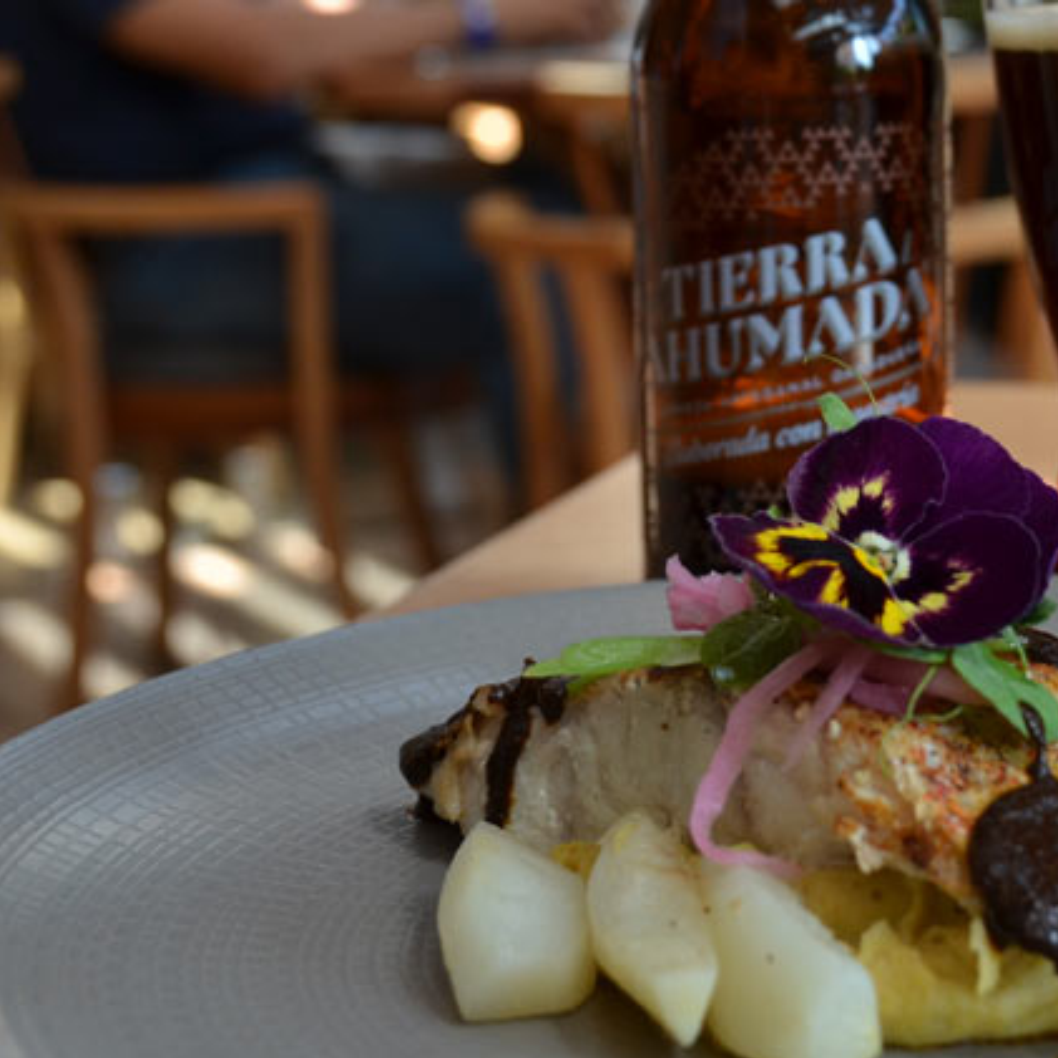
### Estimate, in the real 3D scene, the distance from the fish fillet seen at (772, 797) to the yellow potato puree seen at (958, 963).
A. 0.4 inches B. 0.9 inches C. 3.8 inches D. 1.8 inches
D

